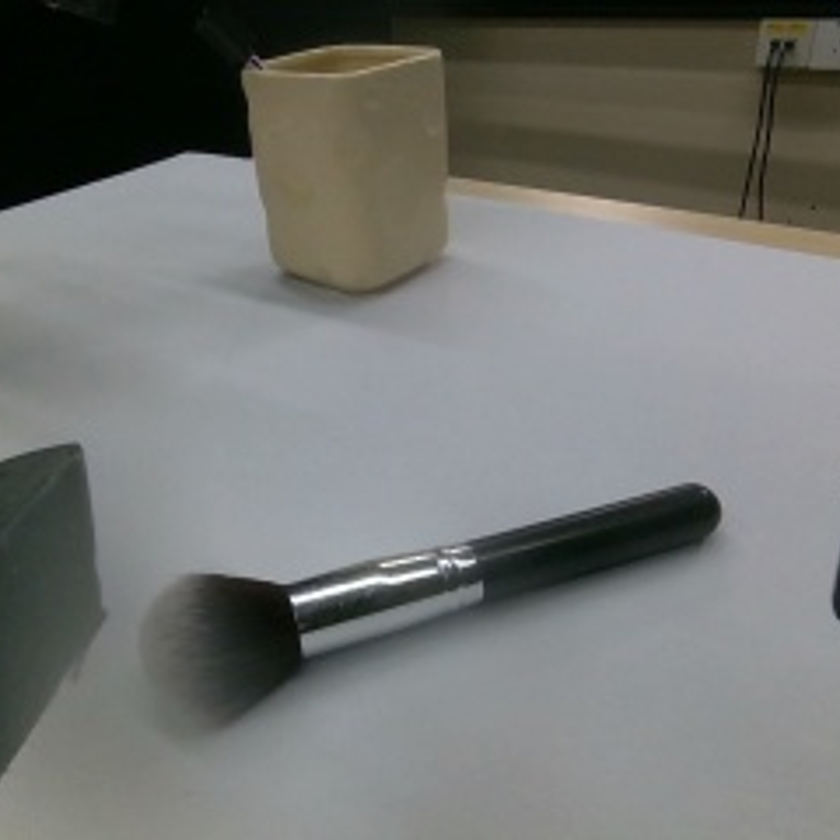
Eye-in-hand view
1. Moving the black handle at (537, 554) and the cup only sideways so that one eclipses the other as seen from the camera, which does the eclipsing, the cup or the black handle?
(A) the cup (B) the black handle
B
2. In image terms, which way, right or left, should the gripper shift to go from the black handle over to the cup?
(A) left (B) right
A
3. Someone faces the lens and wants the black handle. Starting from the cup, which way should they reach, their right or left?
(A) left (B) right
A
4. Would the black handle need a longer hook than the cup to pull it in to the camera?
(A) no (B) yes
A
